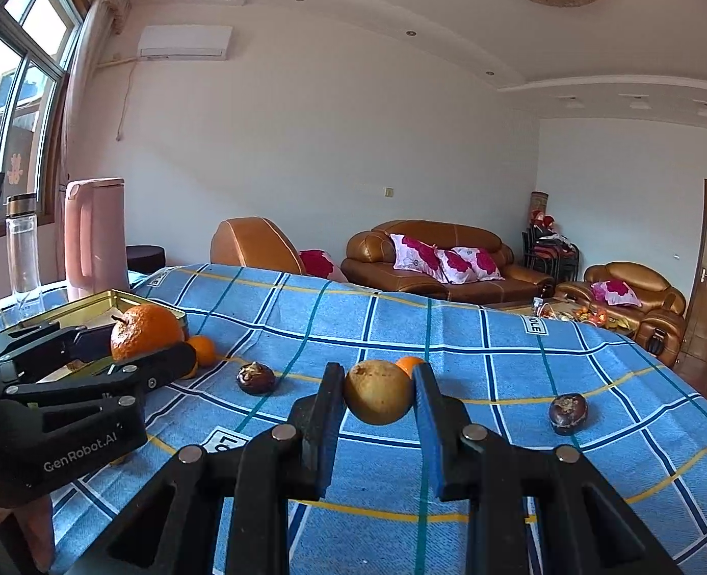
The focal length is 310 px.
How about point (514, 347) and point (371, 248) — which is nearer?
point (514, 347)

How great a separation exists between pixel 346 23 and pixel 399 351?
321.8 centimetres

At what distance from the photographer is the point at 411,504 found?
0.17 meters

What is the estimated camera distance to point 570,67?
215.4 centimetres

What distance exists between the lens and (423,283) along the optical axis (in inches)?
87.95

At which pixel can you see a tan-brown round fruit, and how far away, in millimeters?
[377, 391], 103 millimeters

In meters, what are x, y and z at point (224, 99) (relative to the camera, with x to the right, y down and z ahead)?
(-1.082, -1.532, 2.072)

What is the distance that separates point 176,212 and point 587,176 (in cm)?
471.2

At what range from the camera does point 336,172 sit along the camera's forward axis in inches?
105.64

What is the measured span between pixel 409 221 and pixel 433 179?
639 mm

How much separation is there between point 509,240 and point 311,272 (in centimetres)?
300.1

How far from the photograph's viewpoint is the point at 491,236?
3.32 meters

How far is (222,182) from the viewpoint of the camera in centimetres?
229.2

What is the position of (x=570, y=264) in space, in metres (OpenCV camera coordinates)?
(2.719, -0.301, 3.258)

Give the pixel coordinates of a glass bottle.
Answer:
[22, 251]

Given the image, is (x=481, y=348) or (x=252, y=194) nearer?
(x=481, y=348)

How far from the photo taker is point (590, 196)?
10.270ft

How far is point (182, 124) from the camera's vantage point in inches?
78.35

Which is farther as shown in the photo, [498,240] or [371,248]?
[498,240]
